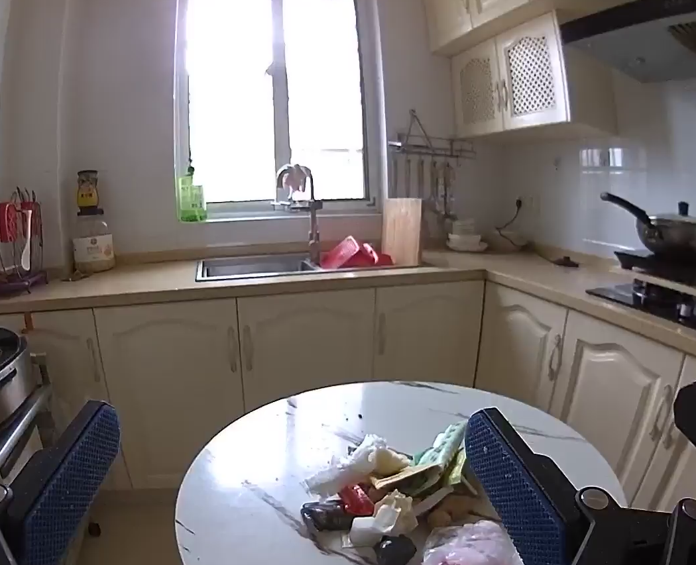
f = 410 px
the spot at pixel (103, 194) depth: 56 in
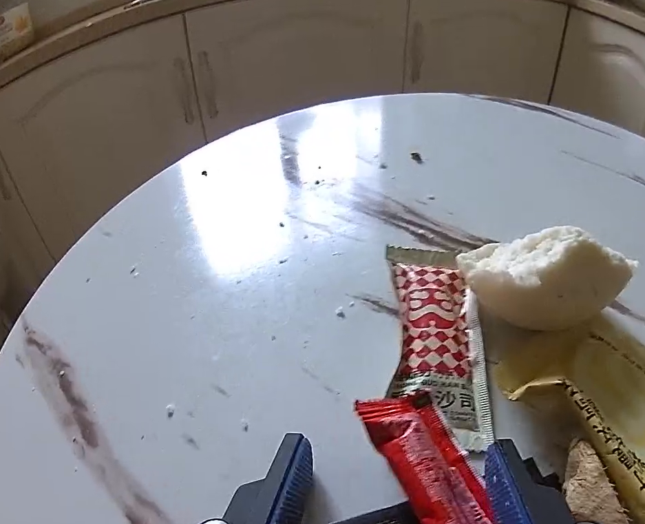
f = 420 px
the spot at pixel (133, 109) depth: 28 in
